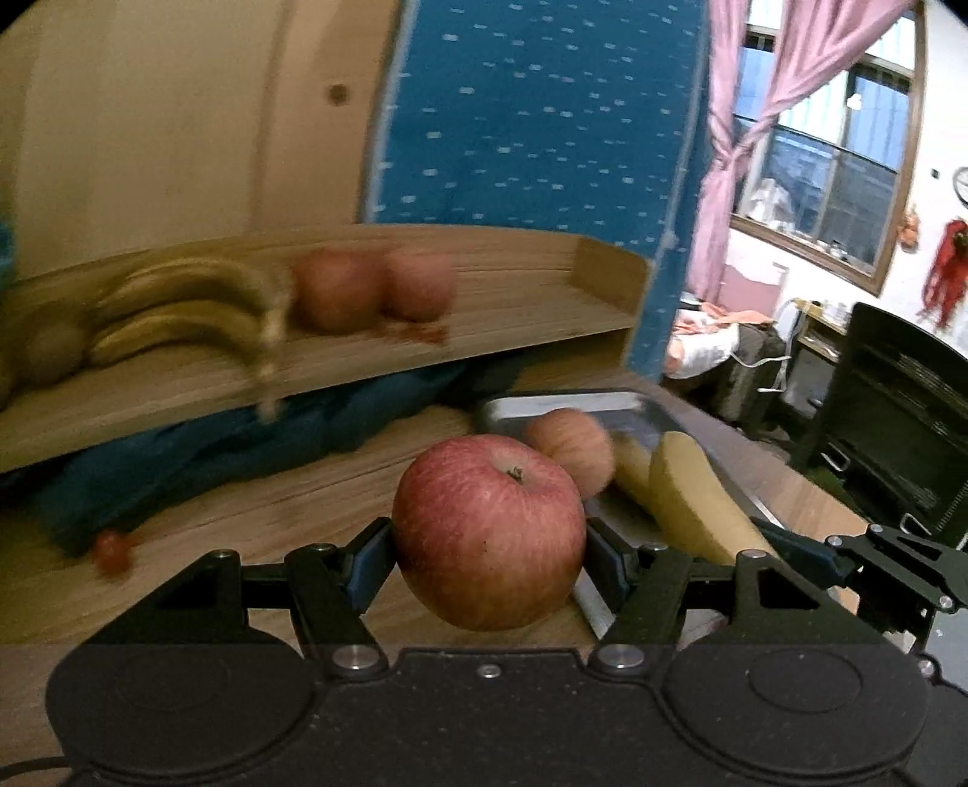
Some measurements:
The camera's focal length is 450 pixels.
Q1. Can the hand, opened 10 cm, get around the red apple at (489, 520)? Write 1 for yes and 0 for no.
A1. 1

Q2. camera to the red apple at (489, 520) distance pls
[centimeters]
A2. The z-distance from the camera to the red apple at (489, 520) is 12.4 cm.

